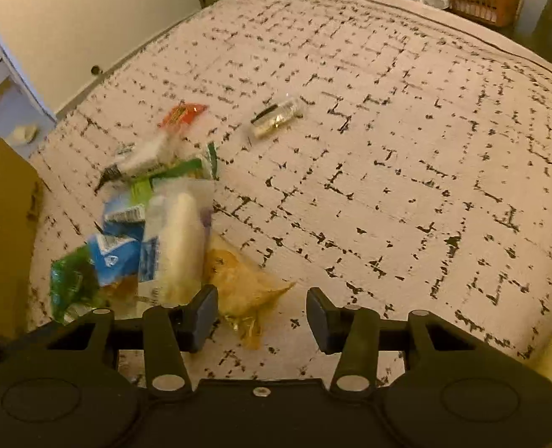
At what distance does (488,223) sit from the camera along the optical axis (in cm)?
18.7

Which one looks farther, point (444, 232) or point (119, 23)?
point (119, 23)

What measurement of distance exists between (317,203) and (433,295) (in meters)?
0.104

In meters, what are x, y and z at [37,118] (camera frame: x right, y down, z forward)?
(-1.143, -0.504, 1.126)

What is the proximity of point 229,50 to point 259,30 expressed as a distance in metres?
0.054

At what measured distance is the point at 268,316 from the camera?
18.6cm

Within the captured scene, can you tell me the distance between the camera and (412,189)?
0.704 ft

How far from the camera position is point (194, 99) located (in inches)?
12.10

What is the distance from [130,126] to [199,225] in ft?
0.680

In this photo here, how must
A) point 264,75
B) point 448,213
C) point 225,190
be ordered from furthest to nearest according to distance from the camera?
point 264,75
point 225,190
point 448,213

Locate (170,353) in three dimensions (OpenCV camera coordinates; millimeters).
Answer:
(-24, 30, 66)

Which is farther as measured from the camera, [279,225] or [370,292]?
[279,225]

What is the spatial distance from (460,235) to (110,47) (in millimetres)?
1417

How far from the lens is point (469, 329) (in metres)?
0.156

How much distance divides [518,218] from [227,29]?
0.407 m

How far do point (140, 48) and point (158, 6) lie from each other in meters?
0.222

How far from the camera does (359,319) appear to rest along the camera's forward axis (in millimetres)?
85

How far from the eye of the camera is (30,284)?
236 millimetres

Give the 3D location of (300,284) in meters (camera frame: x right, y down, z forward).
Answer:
(0.015, 0.038, 0.194)

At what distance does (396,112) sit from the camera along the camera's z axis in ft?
0.849

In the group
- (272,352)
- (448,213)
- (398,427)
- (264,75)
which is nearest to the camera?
(398,427)

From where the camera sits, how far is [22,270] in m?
0.232

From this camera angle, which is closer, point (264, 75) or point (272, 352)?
point (272, 352)
